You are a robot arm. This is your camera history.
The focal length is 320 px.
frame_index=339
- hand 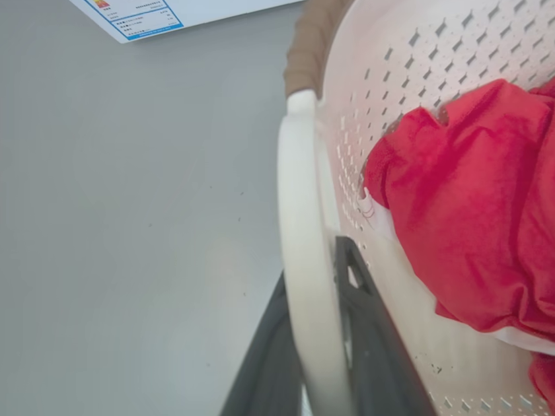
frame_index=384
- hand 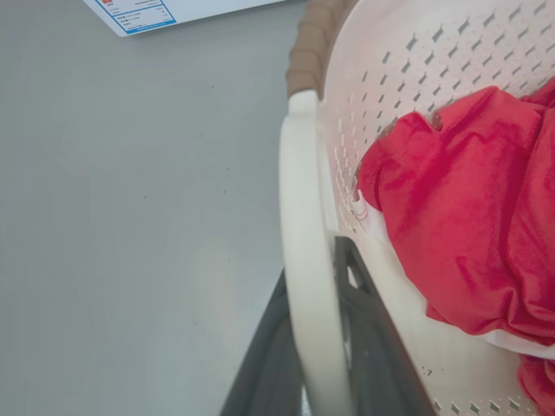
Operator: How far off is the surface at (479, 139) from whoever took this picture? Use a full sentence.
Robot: The estimated depth of the surface at (479, 139) from the camera is 17.5 centimeters.
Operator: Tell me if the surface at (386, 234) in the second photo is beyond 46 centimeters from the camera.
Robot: no
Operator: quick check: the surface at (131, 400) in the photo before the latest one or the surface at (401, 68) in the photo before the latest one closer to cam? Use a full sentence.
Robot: Out of the surface at (131, 400) in the photo before the latest one and the surface at (401, 68) in the photo before the latest one, closest to the camera is the surface at (401, 68) in the photo before the latest one.
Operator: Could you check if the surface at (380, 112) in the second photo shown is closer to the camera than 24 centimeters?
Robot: yes
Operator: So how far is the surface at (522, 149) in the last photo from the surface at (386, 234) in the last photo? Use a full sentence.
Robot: The vector from the surface at (522, 149) in the last photo to the surface at (386, 234) in the last photo has a length of 9.3 centimeters.
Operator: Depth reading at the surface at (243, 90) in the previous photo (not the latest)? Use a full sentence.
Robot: The estimated depth of the surface at (243, 90) in the previous photo (not the latest) from the camera is 23.1 centimeters.
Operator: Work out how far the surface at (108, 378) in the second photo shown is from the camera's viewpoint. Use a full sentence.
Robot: The surface at (108, 378) in the second photo shown appears at a camera distance of 21.8 centimeters.
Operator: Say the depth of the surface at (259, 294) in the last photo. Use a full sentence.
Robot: The camera is separated from the surface at (259, 294) in the last photo by 21.7 centimeters.
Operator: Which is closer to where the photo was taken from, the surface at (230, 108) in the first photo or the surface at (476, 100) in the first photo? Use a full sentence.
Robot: Comparing how far the surface at (230, 108) in the first photo and the surface at (476, 100) in the first photo are from the camera, the nearer is the surface at (476, 100) in the first photo.
